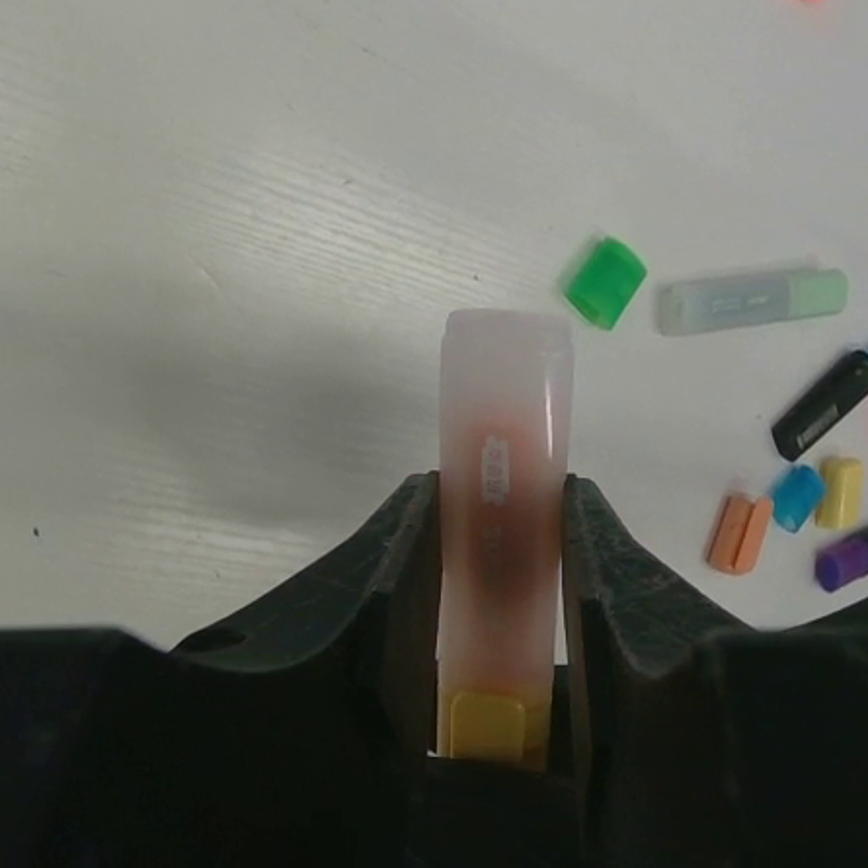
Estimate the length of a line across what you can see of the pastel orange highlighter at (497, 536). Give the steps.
Actual size ≈ 8.7 cm
Endpoints: (486, 759), (510, 313)
Apparent size = √((510 − 486)² + (759 − 313)²) = 447 px
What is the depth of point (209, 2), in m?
0.226
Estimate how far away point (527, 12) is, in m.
0.283
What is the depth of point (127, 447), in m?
0.239
